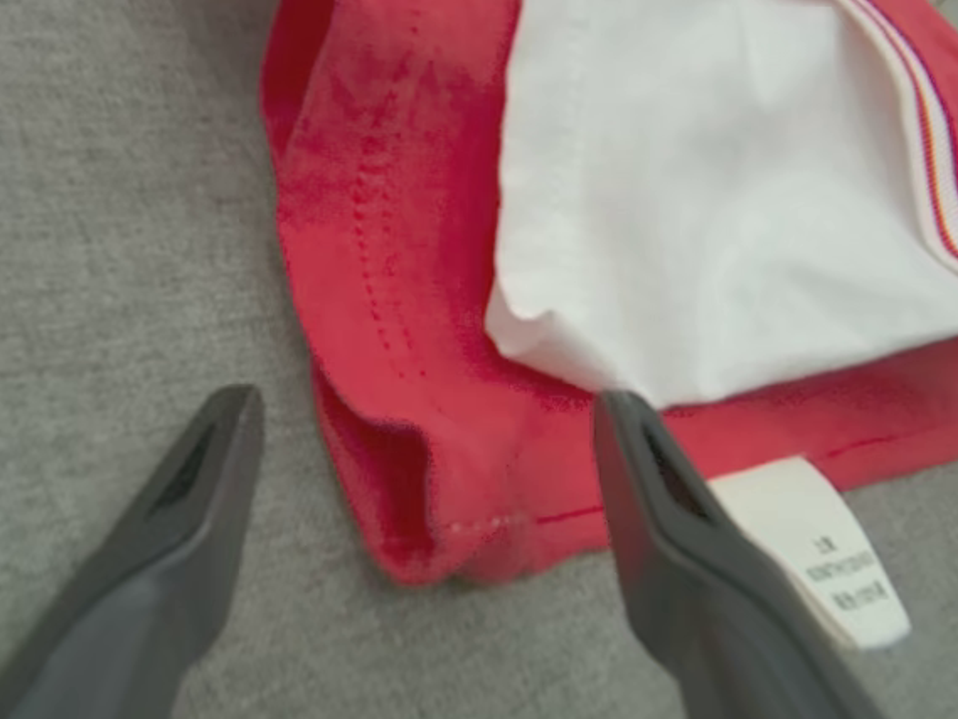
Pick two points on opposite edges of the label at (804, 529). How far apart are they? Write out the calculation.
Actual size ≈ 3.3 cm
Edges: (754, 469), (897, 640)
Apparent size = √((897 - 754)² + (640 - 469)²) = 223 px
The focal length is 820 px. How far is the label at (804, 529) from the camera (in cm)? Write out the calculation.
Depth = focal length × actual size / apparent size = 820 × 3.3 / 223 = 12.1 cm
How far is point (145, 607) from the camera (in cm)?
7.4
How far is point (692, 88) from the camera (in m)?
0.131
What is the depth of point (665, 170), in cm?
12.8
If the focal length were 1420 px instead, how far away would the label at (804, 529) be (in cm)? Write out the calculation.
Depth = focal length × actual size / apparent size = 1420 × 3.3 / 223 = 21.0 cm
